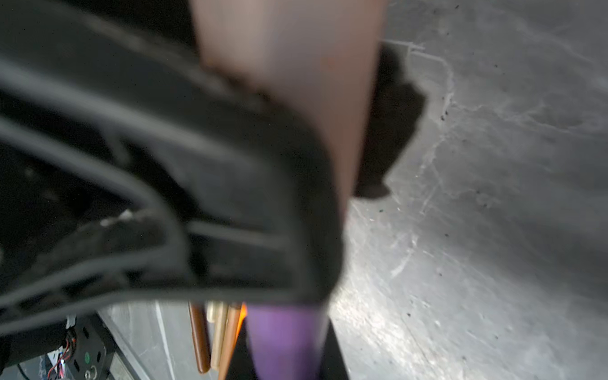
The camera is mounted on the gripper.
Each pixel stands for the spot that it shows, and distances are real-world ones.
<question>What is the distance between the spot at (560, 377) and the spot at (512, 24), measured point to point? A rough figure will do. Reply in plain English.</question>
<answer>16 cm</answer>
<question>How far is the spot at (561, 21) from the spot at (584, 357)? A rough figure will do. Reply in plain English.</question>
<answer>Estimated: 14 cm.</answer>
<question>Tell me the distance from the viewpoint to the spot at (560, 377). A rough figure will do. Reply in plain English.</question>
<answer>Close to 15 cm.</answer>
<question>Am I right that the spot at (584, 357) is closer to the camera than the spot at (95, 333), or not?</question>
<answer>yes</answer>
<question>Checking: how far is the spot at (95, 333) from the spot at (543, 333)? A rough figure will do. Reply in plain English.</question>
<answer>Around 39 cm.</answer>
